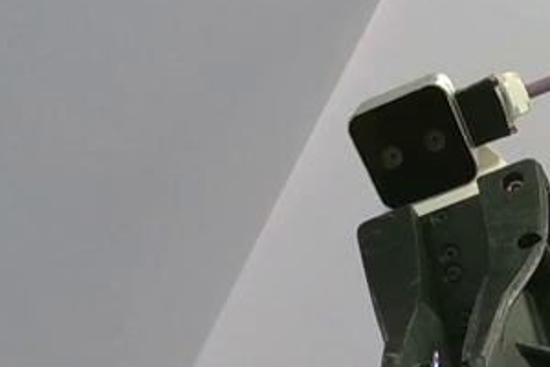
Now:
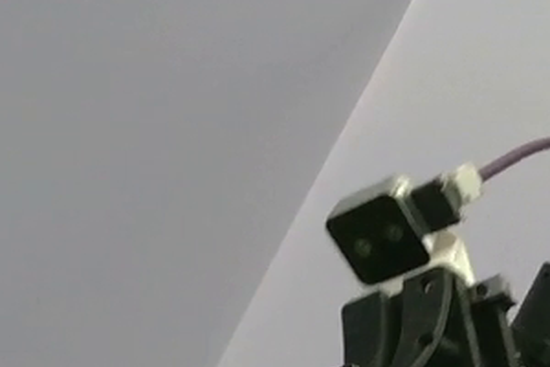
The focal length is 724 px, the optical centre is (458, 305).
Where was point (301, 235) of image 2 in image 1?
[289, 209]
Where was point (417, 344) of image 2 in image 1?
moved
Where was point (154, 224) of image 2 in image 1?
[132, 195]
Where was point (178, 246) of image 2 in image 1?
[159, 218]
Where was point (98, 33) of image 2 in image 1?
out of view
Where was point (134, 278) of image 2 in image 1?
[113, 251]
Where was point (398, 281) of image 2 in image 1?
moved
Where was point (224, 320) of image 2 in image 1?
[211, 294]
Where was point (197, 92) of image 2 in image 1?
[173, 52]
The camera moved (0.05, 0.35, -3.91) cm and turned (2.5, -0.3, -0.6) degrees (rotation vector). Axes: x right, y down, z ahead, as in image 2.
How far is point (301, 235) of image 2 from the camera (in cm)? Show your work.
Match in image 1: (289, 209)
Lens distortion: small
Corrected for the turn = (289, 209) rotated by (-2.5, 0.3, 0.6) degrees = (295, 239)
Shift in x = 295 - 301 = -6 px, too small to triangulate
Depth by eye ~ 95.8 cm
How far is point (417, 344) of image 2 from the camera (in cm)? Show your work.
Match in image 1: it moved, so can't triangulate
Depth by eye ~ 28.5 cm
